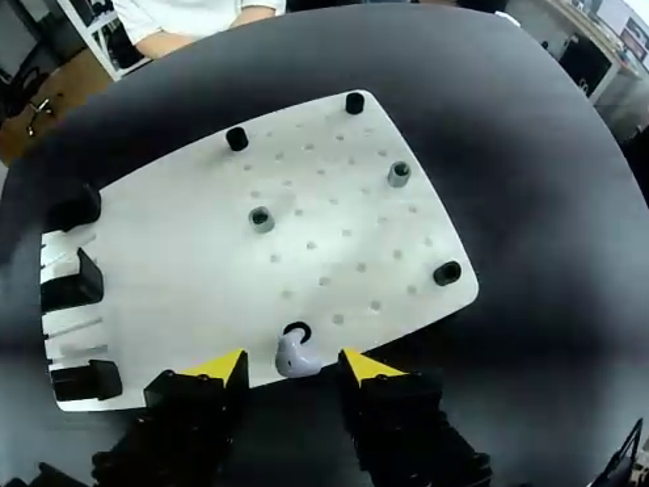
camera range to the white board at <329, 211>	15.0 cm
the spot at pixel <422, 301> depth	13.5 cm
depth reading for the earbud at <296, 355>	10.0 cm
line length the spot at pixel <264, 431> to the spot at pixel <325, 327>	6.6 cm
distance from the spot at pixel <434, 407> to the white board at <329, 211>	10.9 cm
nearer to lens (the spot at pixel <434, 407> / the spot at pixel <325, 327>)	The spot at pixel <434, 407>
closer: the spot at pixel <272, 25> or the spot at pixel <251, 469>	The spot at pixel <251, 469>
